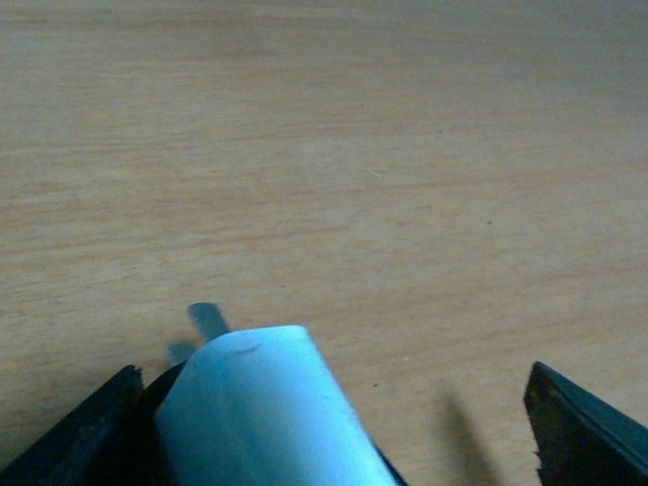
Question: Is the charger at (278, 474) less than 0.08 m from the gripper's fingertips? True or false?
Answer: true

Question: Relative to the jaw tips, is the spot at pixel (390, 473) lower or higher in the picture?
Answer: lower

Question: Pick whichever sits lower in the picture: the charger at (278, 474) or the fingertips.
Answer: the charger at (278, 474)

